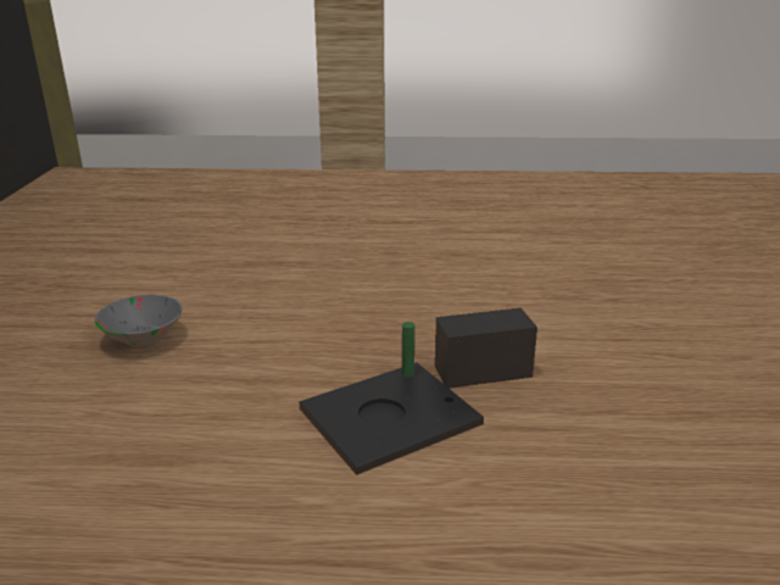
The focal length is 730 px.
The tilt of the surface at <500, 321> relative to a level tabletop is 0 degrees.
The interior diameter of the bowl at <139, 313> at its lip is 8 cm.
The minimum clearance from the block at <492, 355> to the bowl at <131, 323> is 27 cm.
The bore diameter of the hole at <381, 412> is 4 cm.
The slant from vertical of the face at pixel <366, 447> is 90 degrees.
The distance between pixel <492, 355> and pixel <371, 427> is 14 cm.
